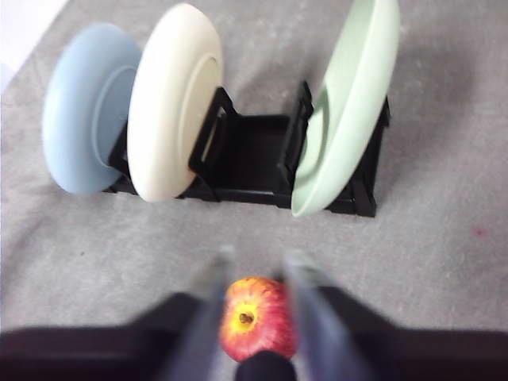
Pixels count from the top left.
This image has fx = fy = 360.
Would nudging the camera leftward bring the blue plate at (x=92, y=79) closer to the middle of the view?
yes
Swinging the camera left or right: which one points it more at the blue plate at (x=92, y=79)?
left
